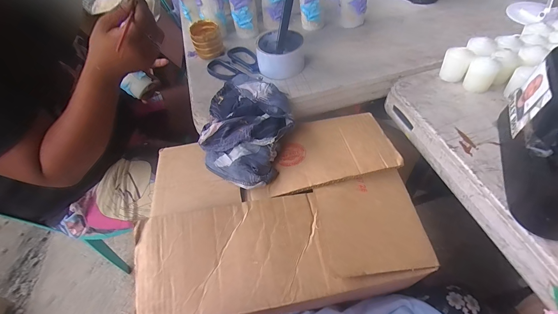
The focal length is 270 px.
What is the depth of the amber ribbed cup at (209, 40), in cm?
52.7
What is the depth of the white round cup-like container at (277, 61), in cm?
48.0
